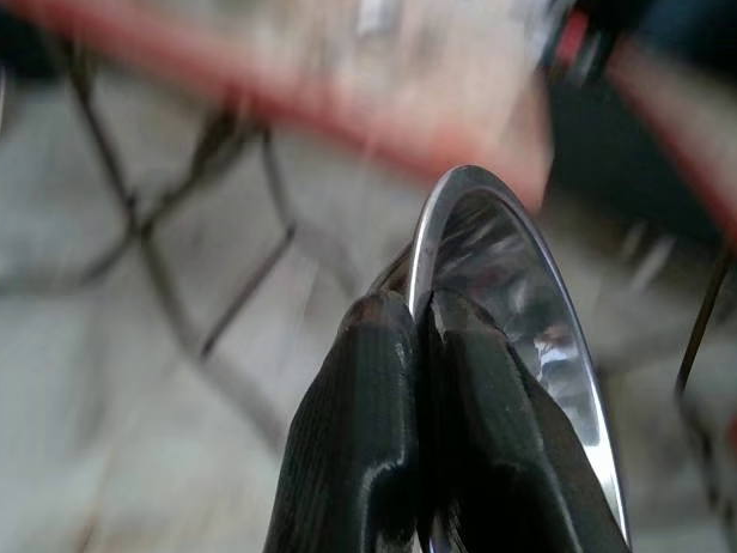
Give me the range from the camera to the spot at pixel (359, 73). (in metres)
0.362
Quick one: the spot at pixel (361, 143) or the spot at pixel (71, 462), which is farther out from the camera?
spot at pixel (71, 462)
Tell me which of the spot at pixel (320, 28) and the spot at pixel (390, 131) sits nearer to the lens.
spot at pixel (390, 131)
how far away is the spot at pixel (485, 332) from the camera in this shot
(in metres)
0.074
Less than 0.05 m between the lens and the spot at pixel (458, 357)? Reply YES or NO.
NO
